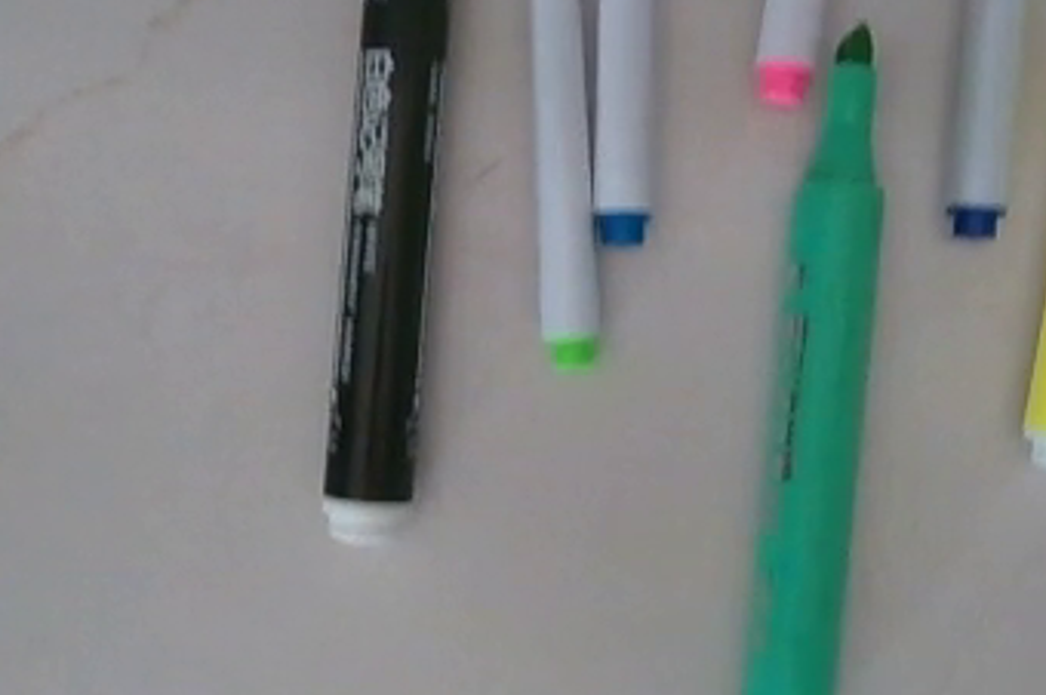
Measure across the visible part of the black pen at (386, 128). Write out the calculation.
True size ≈ 1.4 cm
Edge pixels: (353, 126), (439, 133)
Apparent size = √((439 − 353)² + (133 − 126)²) = 86 px
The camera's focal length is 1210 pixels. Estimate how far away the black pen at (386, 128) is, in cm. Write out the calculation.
Depth = focal length × true size ÷ apparent size = 1210 × 1.4 ÷ 86 = 19.7 cm
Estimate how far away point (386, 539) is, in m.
0.213
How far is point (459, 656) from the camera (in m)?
0.215
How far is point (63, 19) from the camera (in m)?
0.215
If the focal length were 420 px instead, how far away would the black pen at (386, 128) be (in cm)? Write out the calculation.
Depth = focal length × true size ÷ apparent size = 420 × 1.4 ÷ 86 = 6.8 cm
